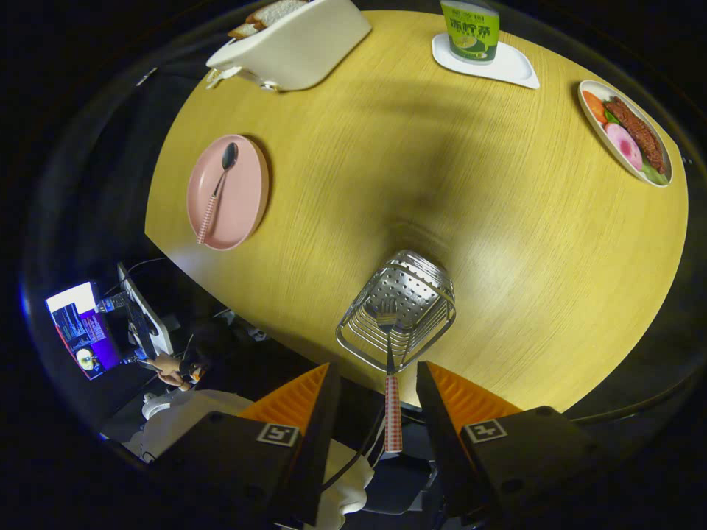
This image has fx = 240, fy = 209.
Q1. Find the distance between the spot at (493, 207) and the spot at (302, 400). Answer in centimeters. Digits only.
A1. 25.5

Q2. Give an estimate of the distance between the spot at (353, 254) and the spot at (327, 135). Answer in centimeters. Digits only.
A2. 18.4

Q3. What distance is the spot at (543, 265) from the camera at? Answer in centimeters. Digits only.
A3. 20.4

